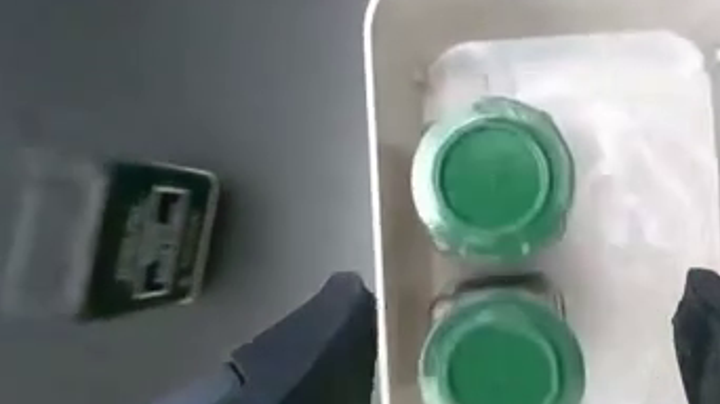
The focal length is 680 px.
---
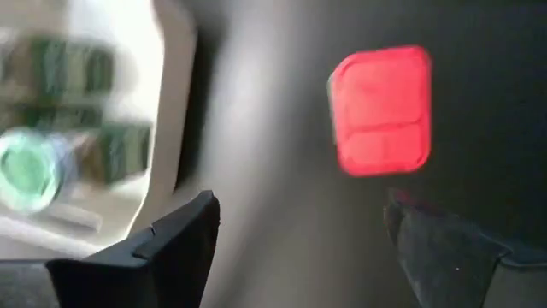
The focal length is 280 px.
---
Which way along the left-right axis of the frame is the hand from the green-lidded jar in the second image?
right
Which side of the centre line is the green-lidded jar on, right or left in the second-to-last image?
right
